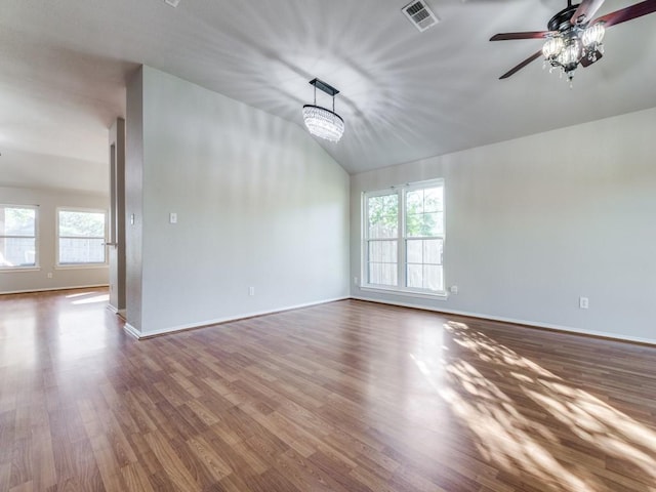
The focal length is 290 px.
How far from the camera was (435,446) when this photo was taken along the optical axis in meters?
1.52

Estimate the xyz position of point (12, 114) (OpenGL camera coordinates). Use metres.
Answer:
(-4.65, 1.94, -4.22)

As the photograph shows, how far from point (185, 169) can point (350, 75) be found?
2.30 metres

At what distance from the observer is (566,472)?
4.39 feet

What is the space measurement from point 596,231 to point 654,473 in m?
2.92

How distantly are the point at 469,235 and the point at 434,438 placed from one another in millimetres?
3417

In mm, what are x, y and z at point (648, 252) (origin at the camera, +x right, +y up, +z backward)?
(3494, -73, -3125)

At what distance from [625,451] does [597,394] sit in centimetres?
70

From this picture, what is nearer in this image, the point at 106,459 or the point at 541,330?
the point at 106,459

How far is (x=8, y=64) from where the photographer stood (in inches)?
121

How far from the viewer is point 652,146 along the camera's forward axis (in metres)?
3.14

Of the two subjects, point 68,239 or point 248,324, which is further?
point 68,239

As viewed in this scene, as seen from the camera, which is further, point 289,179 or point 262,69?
point 289,179

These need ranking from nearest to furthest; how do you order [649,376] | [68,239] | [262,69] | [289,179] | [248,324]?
[649,376] → [262,69] → [248,324] → [289,179] → [68,239]

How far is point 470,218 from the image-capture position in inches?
171

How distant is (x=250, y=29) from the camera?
8.71 feet

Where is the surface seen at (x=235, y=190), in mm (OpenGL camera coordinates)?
(-1325, 798, -4094)

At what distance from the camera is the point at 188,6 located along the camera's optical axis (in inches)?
95.4

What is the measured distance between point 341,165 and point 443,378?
443 centimetres

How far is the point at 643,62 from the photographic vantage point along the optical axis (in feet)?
8.87

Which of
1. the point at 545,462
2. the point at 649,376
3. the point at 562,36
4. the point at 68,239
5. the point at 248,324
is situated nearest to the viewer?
the point at 545,462

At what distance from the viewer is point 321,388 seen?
2.13 metres

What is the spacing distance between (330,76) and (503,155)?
2.64m
